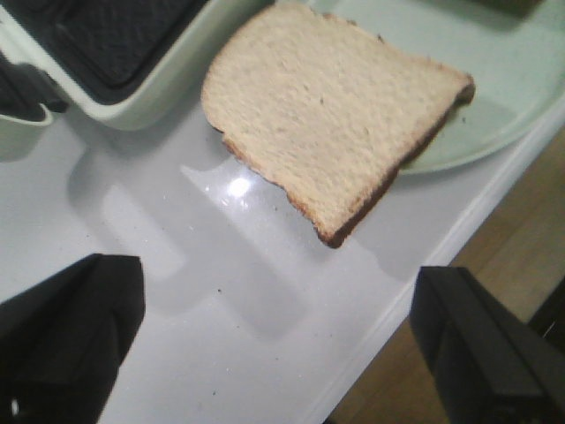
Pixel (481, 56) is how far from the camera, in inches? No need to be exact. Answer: 10 inches
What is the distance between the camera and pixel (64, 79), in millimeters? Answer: 298 millimeters
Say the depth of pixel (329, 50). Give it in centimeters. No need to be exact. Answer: 26 centimeters
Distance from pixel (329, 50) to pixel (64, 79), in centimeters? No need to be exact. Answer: 18 centimeters
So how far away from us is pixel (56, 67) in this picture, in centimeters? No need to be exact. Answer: 30 centimeters
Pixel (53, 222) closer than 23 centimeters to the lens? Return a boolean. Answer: false
